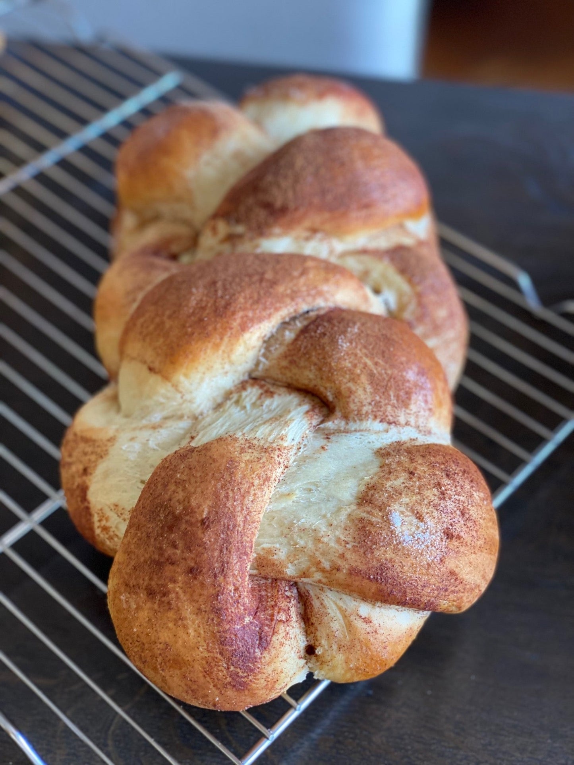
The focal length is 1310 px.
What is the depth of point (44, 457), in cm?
58.4
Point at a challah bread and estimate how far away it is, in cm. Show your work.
Pixel: (277, 403)
Opposite edges: (268, 86), (277, 692)
Apparent size = √((277 - 268)² + (692 - 86)²) = 606 px
Physical size ≈ 22.0 cm
Distance from the camera = focal length × physical size / apparent size = 1310 × 22.0 / 606 = 47.6 cm
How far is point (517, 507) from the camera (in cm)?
56.3
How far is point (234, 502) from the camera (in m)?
0.436
